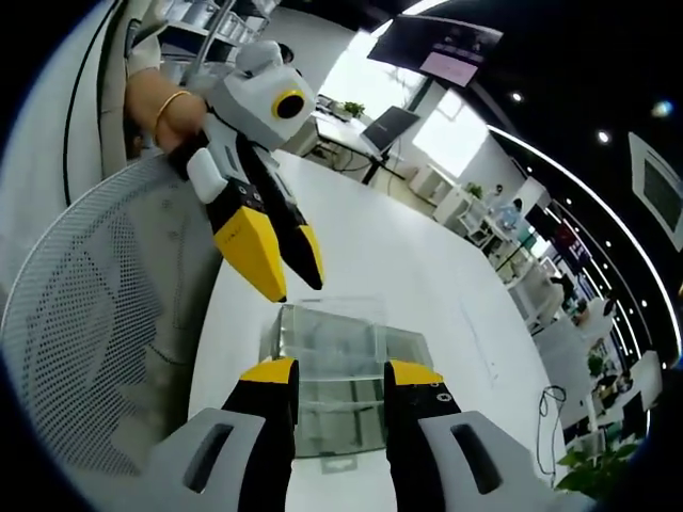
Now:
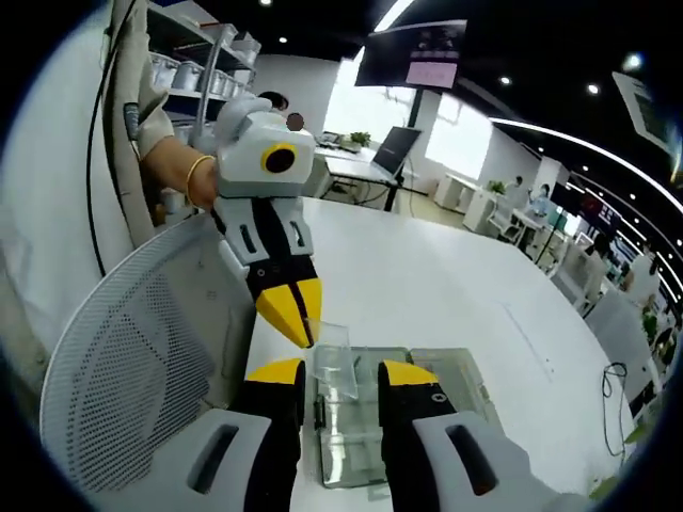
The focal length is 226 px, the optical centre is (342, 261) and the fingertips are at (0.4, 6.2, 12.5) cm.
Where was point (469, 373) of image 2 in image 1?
[422, 358]
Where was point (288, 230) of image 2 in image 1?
[274, 177]
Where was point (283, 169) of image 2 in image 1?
[289, 116]
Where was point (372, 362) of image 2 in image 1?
[337, 330]
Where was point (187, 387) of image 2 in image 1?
[134, 331]
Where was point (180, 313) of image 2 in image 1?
[139, 252]
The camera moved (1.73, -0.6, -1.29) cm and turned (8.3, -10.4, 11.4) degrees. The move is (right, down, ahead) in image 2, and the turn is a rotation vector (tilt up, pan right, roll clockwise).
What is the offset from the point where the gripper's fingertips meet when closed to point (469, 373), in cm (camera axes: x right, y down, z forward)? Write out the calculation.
In image 1: (422, 358)
Lens distortion: too large to triangulate
Estimated depth: about 25.5 cm
Right of the camera: about 18.0 cm
Down from the camera: about 16.0 cm
From the fingertips = (right, down, depth) - fingertips = (18.0, 16.0, 25.5) - (0.4, 6.2, 12.5) = (17.6, 9.8, 13.0) cm
Between the fingers? no
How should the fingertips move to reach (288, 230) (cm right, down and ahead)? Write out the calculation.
In image 1: (274, 177)
Lens distortion: too large to triangulate
Estimated depth: about 18.0 cm
Right of the camera = (x - centre x) * depth / focal length = (288 - 342) * 18.0 / 226 = -4.3 cm
Down from the camera = (y - centre y) * depth / focal length = (230 - 261) * 18.0 / 226 = -2.5 cm
From the fingertips = (right, down, depth) - fingertips = (-4.3, -2.5, 18.0) - (0.4, 6.2, 12.5) = (-4.7, -8.7, 5.5) cm
Between the fingers? no
